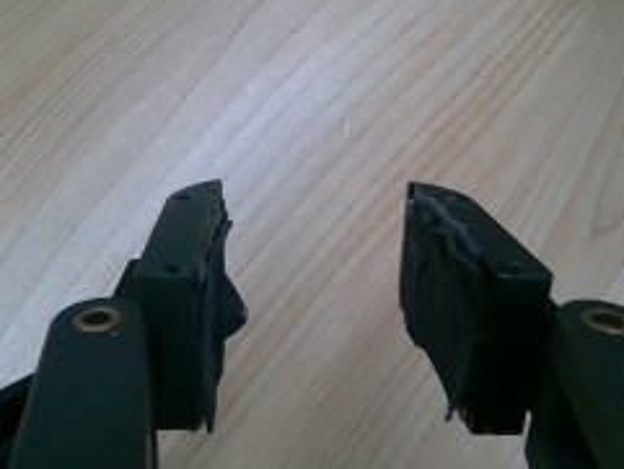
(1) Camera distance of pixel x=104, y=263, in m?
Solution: ~0.146 m
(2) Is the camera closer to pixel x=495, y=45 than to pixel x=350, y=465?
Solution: no
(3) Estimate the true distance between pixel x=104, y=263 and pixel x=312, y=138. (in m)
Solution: ~0.070 m
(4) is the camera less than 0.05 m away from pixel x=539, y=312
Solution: no
